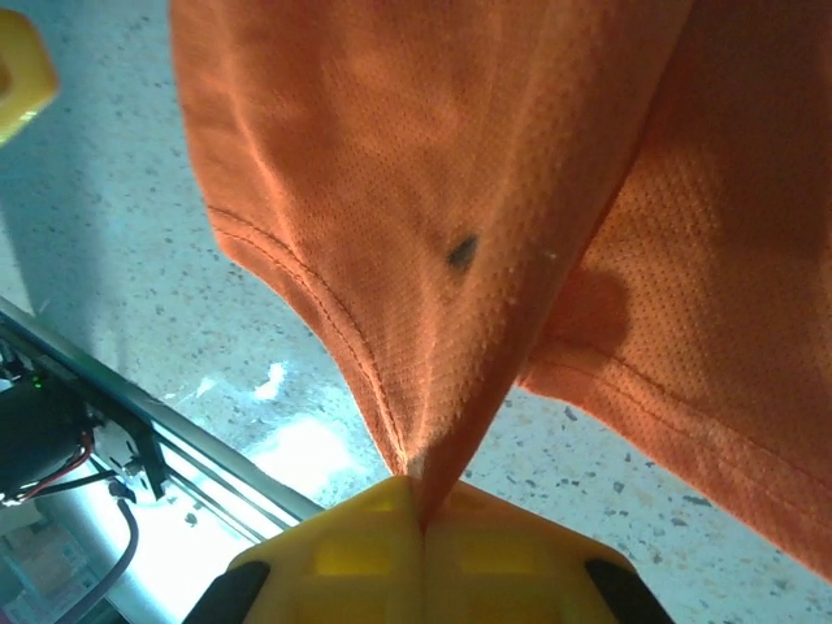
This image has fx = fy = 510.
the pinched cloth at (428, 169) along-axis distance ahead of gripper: 4.6cm
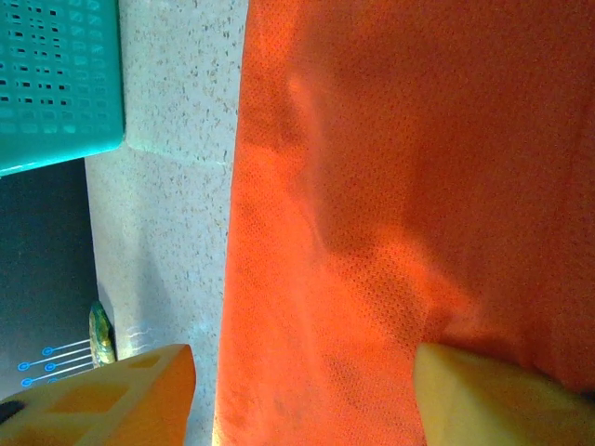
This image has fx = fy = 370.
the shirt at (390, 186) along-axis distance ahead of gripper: 2.4cm
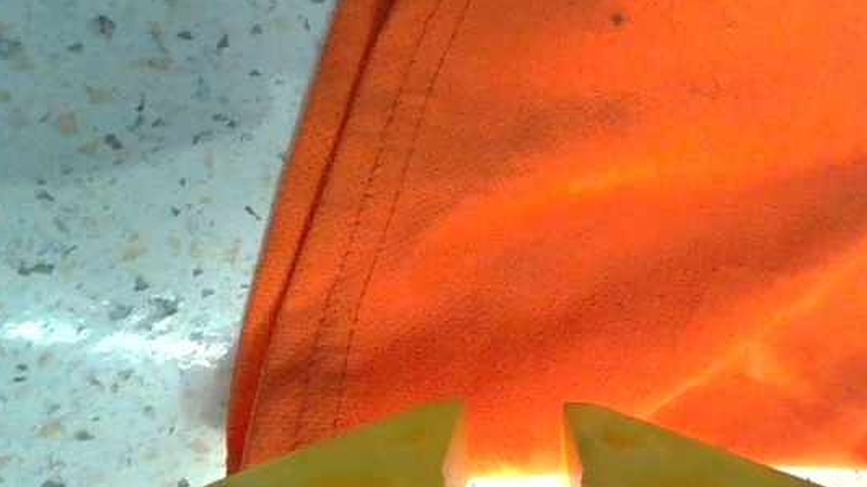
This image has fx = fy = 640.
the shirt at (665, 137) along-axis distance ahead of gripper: 9.1cm
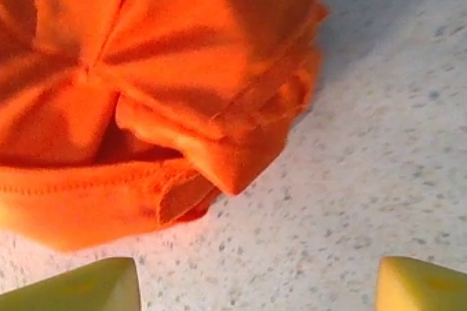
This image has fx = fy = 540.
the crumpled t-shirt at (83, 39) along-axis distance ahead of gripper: 13.3cm
